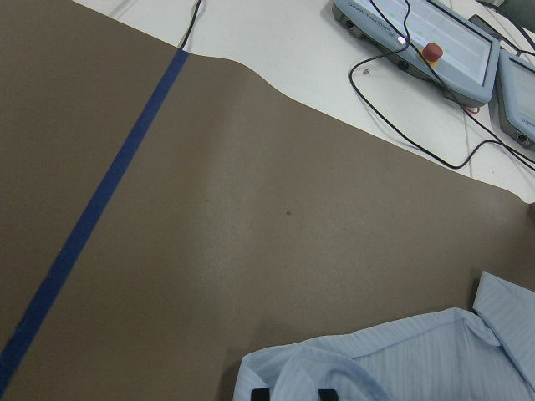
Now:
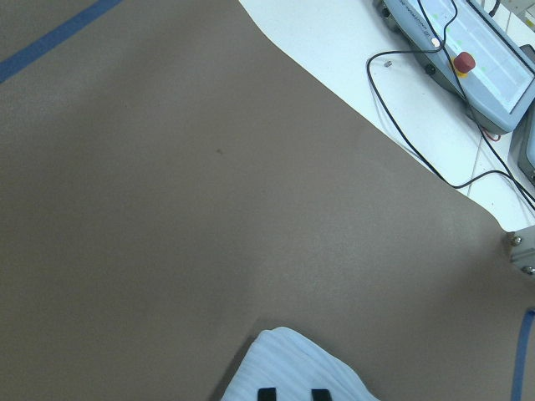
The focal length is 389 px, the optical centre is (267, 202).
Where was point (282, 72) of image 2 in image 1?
[305, 119]
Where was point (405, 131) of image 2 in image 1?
[402, 129]
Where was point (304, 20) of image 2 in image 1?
[283, 53]
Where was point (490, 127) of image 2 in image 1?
[469, 102]
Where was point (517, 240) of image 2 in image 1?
out of view
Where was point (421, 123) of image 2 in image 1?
[411, 117]
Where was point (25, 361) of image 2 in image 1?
out of view
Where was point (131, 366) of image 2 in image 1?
out of view
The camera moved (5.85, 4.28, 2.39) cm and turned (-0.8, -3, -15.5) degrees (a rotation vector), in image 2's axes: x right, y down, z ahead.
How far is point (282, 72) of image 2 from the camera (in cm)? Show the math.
Match in image 1: (305, 119)
Lens distortion: small
With the camera's turn undone = (305, 119) rotated by (0.8, 3, 15.5) degrees = (347, 129)
Disparity in x = 347 - 282 = 65 px
Pixels from centre = 347 - 267 = 80 px
Depth = (focal length * move right - pixels from centre * move ahead) / disparity = (389 * 5.85 - 80 * 2.39) / 65 = (2275.65 - 191.2) / 65 = 2084.45 / 65 = 32.1 cm
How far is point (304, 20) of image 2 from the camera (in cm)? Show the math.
Match in image 1: (283, 53)
Lens distortion: small
With the camera's turn undone = (283, 53) rotated by (0.8, 3, 15.5) degrees = (344, 58)
Disparity in x = 344 - 304 = 40 px
Pixels from centre = 344 - 267 = 77 px
Depth = (focal length * move right - pixels from centre * move ahead) / disparity = (389 * 5.85 - 77 * 2.39) / 40 = (2275.65 - 184.03) / 40 = 2091.62 / 40 = 52.3 cm
